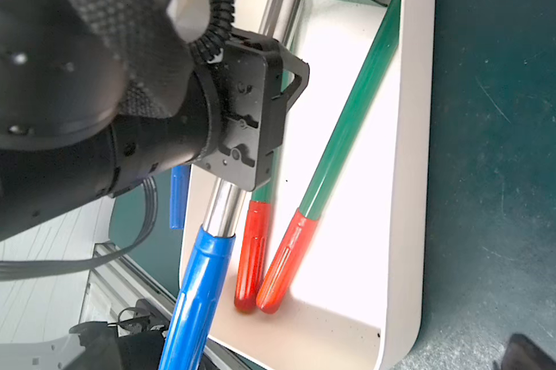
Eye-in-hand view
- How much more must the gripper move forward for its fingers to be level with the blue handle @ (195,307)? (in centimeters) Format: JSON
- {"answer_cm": 11.0}
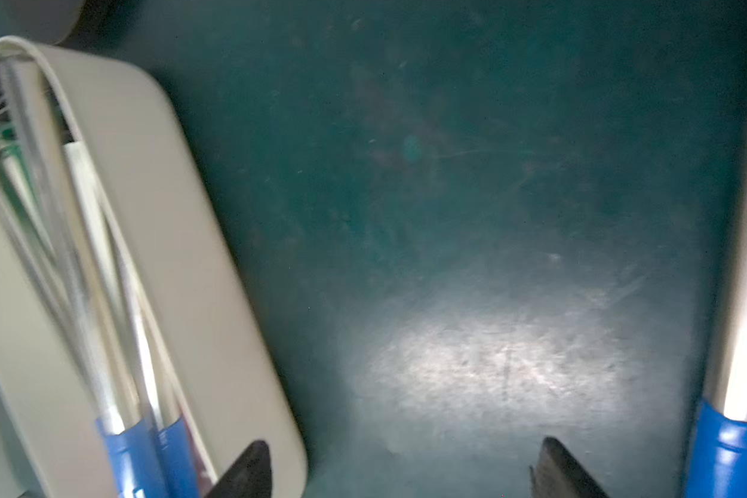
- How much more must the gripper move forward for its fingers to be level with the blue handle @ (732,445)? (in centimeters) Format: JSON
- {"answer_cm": 5.5}
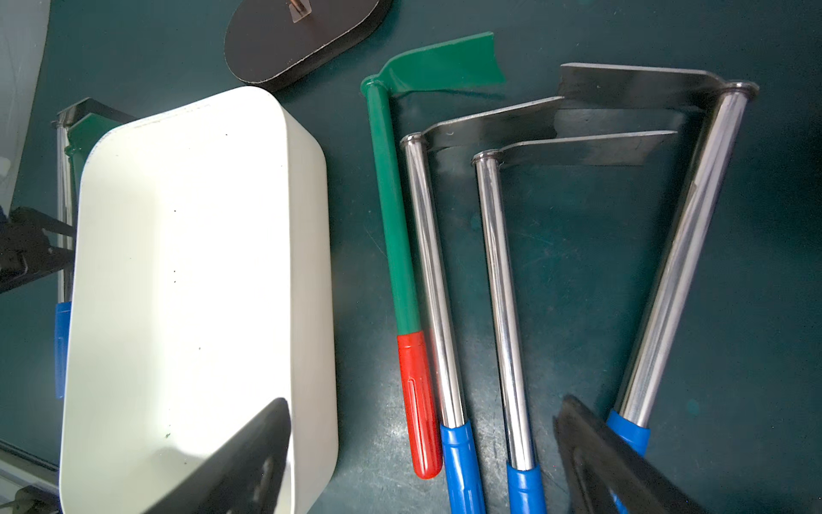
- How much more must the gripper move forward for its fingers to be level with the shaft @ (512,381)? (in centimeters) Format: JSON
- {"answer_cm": 10.2}
